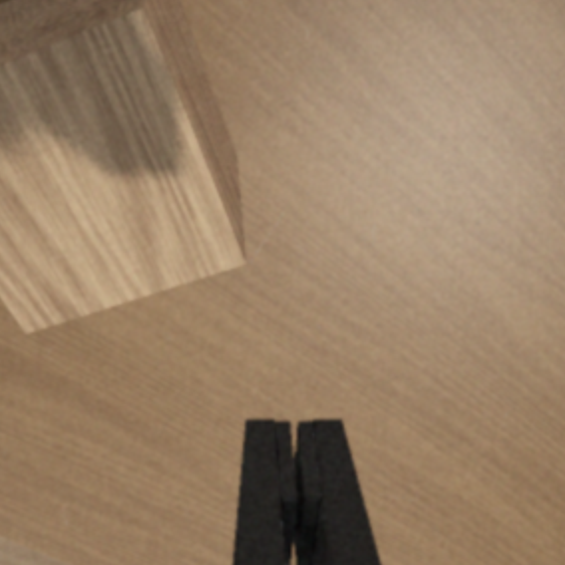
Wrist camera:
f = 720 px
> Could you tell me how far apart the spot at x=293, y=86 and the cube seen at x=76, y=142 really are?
I get 7.4 cm.
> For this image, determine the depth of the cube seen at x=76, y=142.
Somewhere near 14.4 cm.
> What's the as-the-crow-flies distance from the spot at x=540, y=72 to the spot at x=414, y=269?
About 6.4 cm.
